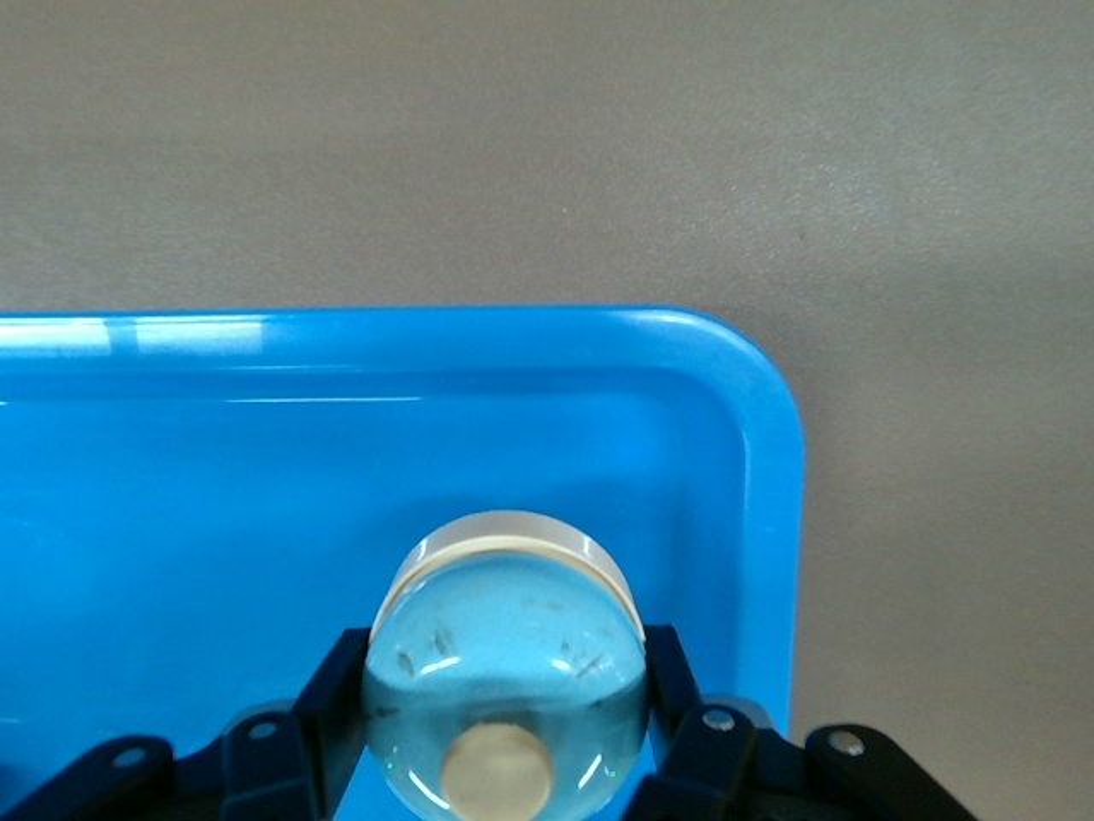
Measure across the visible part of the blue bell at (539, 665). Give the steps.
Physical size ~ 5.3 cm
Edge pixels: (364, 665), (645, 665)
Size in the image = 645 - 364 = 281 px
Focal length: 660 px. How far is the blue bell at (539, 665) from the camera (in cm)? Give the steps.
Depth = focal length * physical size / size in the image = 660 * 5.3 / 281 = 12.4 cm
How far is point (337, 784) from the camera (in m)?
0.125
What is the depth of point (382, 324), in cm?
14.7
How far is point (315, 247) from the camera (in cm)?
17.8
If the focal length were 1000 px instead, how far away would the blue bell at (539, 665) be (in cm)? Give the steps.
Depth = focal length * physical size / size in the image = 1000 * 5.3 / 281 = 18.9 cm
